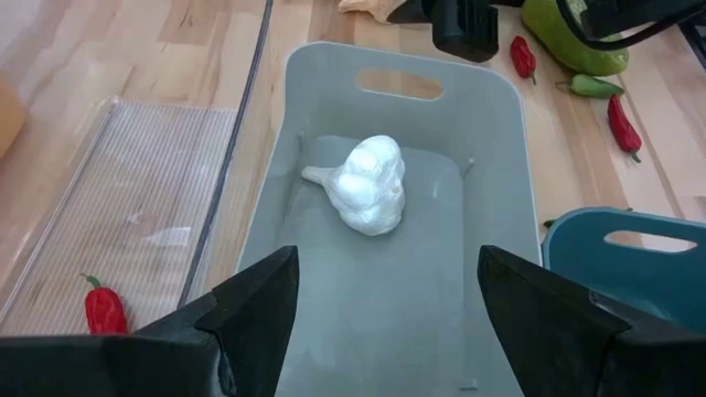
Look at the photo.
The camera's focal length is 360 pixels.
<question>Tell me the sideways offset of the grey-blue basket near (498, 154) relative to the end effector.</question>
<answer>right: 74 millimeters</answer>
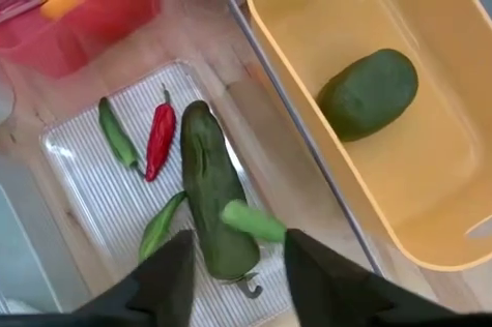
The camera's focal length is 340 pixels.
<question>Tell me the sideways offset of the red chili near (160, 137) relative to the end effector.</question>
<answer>left: 45 millimeters</answer>
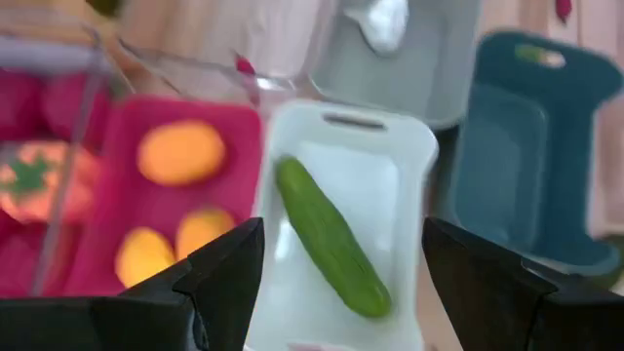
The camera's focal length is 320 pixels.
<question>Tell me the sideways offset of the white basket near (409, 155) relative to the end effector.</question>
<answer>right: 78 millimeters</answer>
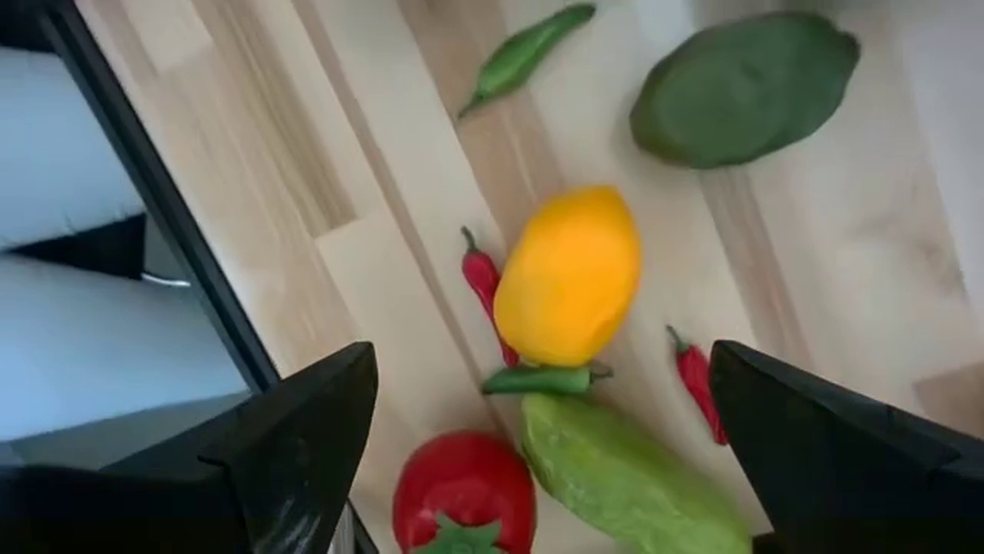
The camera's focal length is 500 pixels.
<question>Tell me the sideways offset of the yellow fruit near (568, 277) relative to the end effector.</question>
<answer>right: 15 millimeters</answer>
